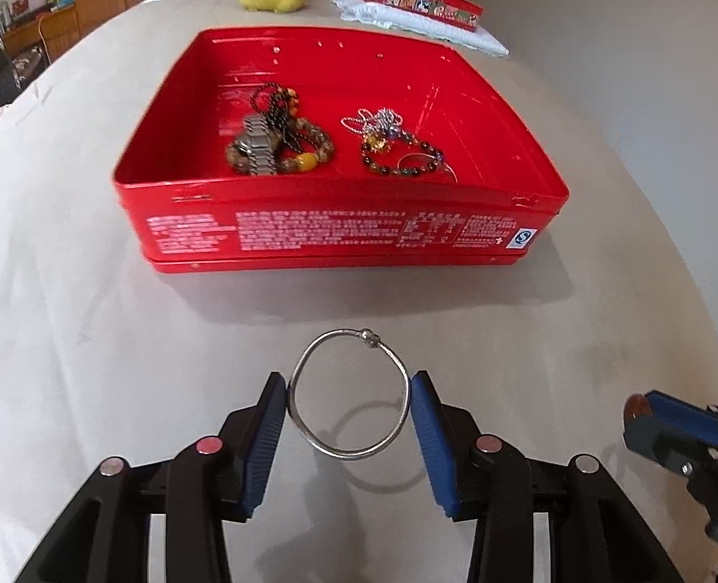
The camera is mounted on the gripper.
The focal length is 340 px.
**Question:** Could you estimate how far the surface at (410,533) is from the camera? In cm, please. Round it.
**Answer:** Around 13 cm.

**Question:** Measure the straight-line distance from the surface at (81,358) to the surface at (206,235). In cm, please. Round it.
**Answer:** Around 10 cm.

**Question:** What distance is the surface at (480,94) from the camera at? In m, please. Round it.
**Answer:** Around 0.25 m.

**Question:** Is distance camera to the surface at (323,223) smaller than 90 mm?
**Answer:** Nope.

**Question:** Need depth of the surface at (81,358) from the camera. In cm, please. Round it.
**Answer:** Around 14 cm.

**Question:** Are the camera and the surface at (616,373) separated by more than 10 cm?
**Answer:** Yep.

